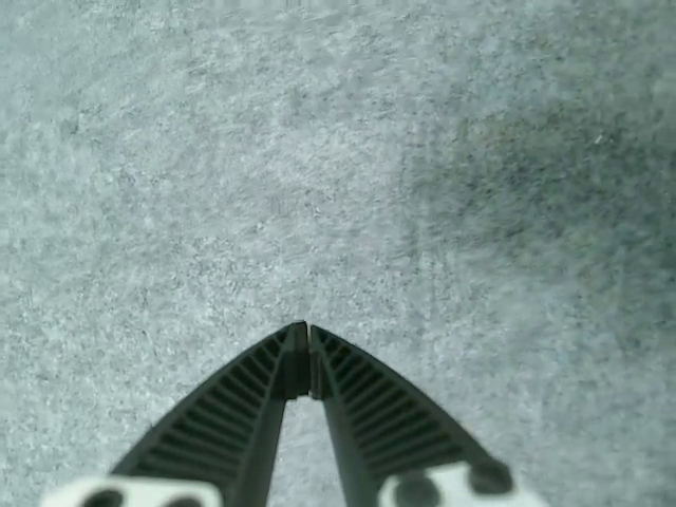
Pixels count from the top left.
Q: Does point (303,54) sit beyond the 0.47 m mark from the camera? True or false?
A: False
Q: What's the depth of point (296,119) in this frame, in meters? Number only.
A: 0.207
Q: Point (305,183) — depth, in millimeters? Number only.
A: 210
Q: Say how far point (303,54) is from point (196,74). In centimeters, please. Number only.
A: 4.8
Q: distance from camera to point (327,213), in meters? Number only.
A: 0.209
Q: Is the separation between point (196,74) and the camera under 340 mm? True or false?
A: True
